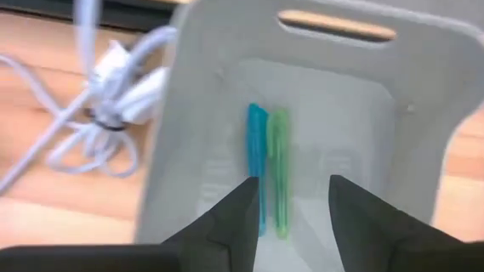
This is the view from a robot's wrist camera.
Relative to the gripper's current aim, how far over and up or down is the green marker near column 278, row 118? Report lengths in centimetres.
Answer:
0.5 cm left and 0.2 cm up.
If I wanted my jaws lined up with the blue marker near column 258, row 116, how far would I slide sideways? Report lengths in centimetres.
Answer:
1.9 cm left.
Advance the TCP 20 cm along its approach direction: would it remain short of the blue marker near column 258, row 116? Yes or no?
Answer:
No.
